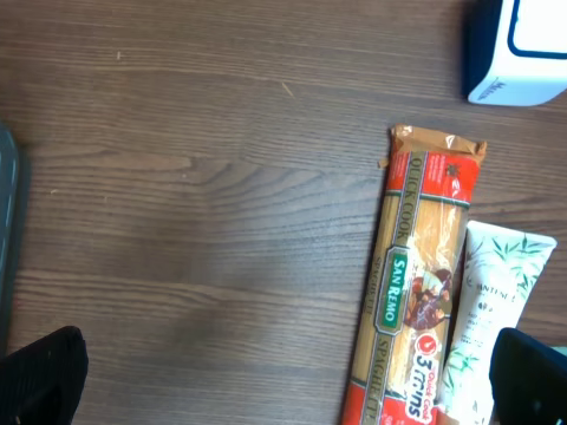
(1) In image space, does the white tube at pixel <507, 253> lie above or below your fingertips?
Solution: Above
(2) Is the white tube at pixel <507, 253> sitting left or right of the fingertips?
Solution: Right
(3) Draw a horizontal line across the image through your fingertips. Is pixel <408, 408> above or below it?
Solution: Below
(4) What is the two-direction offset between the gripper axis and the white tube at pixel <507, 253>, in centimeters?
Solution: Right: 21.1 centimeters, down: 12.0 centimeters
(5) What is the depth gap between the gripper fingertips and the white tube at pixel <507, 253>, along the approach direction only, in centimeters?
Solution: Around 23.7 centimeters
